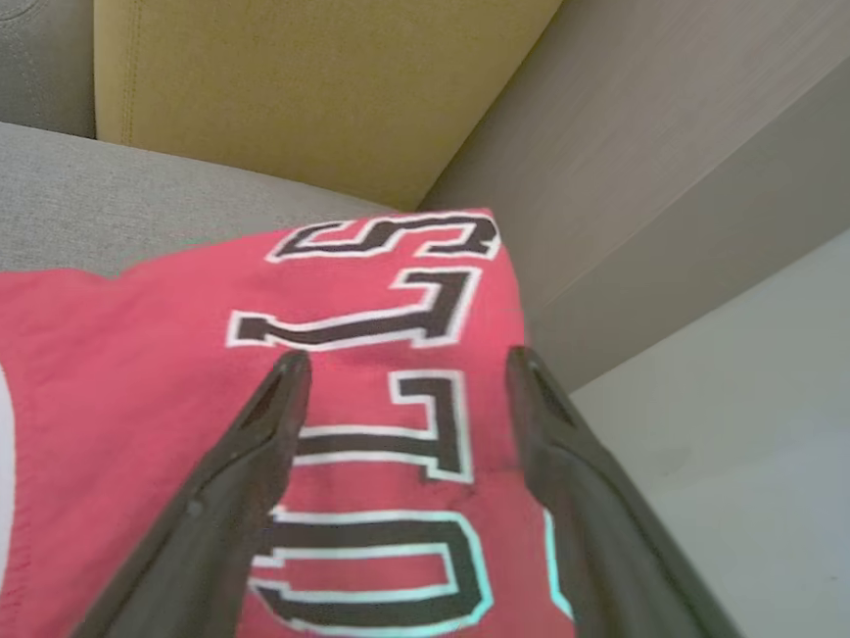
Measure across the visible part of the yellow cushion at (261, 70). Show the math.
Actual size ≈ 32.4 cm
Edges: (95, 70), (513, 70)
Size in pixels = 513 - 95 = 418 px
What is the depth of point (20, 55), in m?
0.35
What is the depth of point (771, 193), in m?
0.29
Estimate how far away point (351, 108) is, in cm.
37.5
